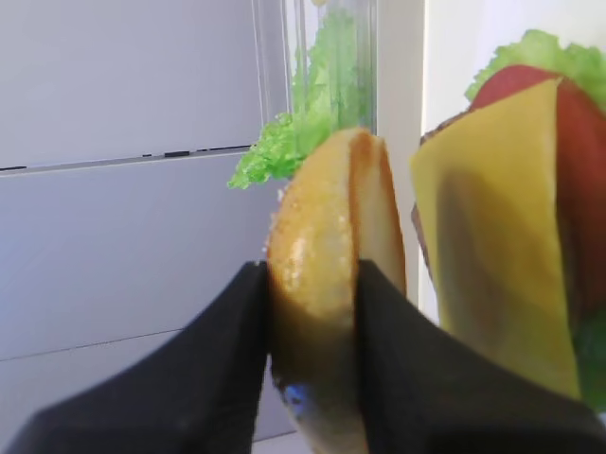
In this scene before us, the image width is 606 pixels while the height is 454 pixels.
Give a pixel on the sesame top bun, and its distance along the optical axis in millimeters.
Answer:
[328, 284], 102 millimeters

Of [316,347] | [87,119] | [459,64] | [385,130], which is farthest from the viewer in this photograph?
[87,119]

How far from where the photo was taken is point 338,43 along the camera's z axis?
0.910 feet

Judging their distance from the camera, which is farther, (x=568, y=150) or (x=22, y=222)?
(x=22, y=222)

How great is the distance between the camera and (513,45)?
15.1cm

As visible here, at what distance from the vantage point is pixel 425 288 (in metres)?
0.291

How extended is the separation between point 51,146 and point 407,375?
859 mm

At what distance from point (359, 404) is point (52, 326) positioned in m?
0.964

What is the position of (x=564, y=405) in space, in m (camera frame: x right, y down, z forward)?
(0.031, 0.024, 0.056)

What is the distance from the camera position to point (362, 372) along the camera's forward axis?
0.103 metres

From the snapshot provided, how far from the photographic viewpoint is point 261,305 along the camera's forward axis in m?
0.104

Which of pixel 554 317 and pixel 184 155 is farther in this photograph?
pixel 184 155

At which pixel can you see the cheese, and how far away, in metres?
[497,235], 0.138 metres

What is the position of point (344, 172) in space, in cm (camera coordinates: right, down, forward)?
(1.0, -0.8, 11.3)

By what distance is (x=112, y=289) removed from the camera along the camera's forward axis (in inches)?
35.71

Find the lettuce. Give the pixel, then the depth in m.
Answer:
(539,57), 0.139 m

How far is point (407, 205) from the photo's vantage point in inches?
11.18

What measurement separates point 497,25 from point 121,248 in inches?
32.36

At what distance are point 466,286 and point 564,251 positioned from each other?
4.2 centimetres

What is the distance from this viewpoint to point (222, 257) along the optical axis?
3.063ft
